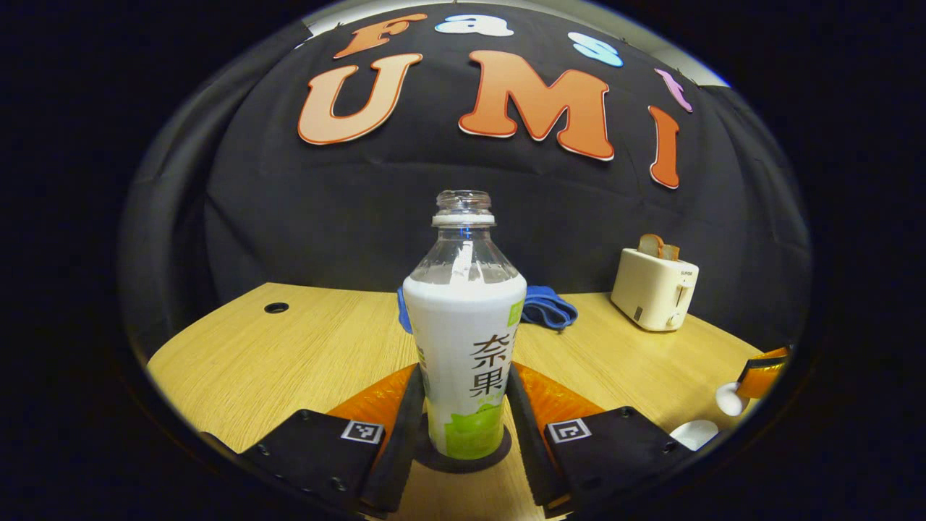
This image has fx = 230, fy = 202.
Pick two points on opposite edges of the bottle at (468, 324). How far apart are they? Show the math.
True size ≈ 4.5 cm
Edges: (409, 315), (515, 332)
Size in pixels = sqrt((515 - 409)^2 + (332 - 315)^2) = 107 px
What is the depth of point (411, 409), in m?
0.083
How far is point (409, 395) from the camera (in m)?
0.091
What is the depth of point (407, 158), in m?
0.387
